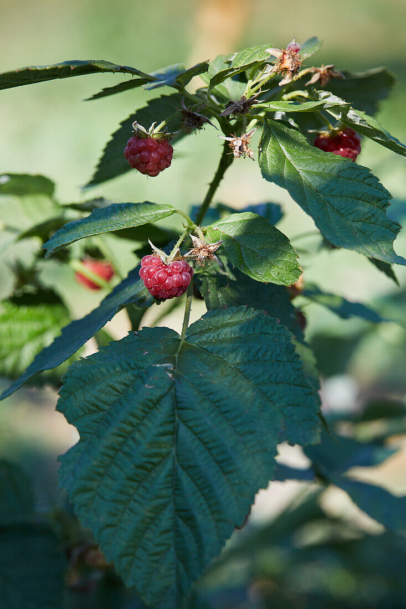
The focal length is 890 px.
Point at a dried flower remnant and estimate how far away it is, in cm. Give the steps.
Position in the image: (287, 61)
Opposite edges: (282, 86), (293, 38)
Apparent size = sqrt((293 - 282)^2 + (86 - 38)^2) = 49 px
Physical size: about 1.7 cm
Distance = focal length * physical size / apparent size = 890 * 1.7 / 49 = 30.9 cm
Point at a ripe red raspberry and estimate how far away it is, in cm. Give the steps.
Position in the image: (165, 277)
Opposite edges: (139, 271), (189, 282)
Apparent size = sqrt((189 - 139)^2 + (282 - 271)^2) = 51 px
Physical size: about 1.8 cm
Distance = focal length * physical size / apparent size = 890 * 1.8 / 51 = 31.4 cm
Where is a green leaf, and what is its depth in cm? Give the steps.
Position in the image: (107, 223)
Opposite edges: (42, 246), (171, 206)
Apparent size = sqrt((171 - 42)^2 + (246 - 206)^2) = 135 px
Physical size: about 4.7 cm
Distance = focal length * physical size / apparent size = 890 * 4.7 / 135 = 31.0 cm
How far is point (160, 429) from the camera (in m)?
0.29
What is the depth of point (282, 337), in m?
0.30
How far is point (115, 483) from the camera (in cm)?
27.9
